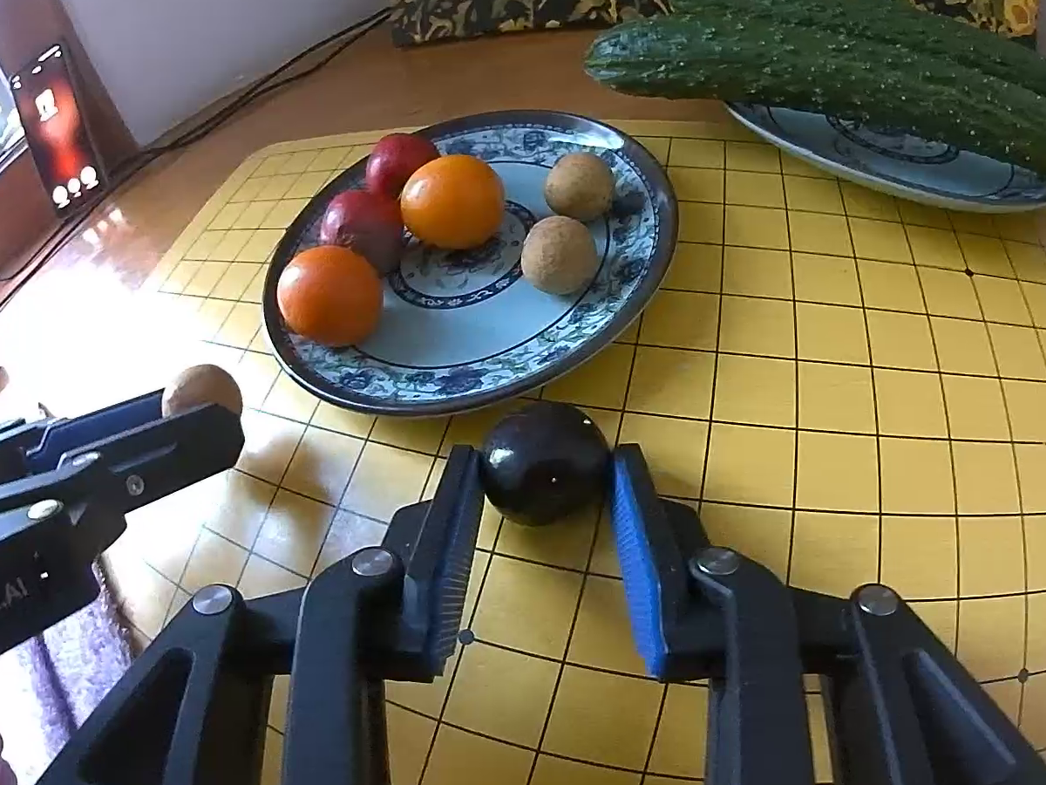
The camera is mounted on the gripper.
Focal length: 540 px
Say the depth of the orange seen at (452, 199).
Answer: It's 16.7 cm away.
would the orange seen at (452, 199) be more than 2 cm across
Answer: Yes.
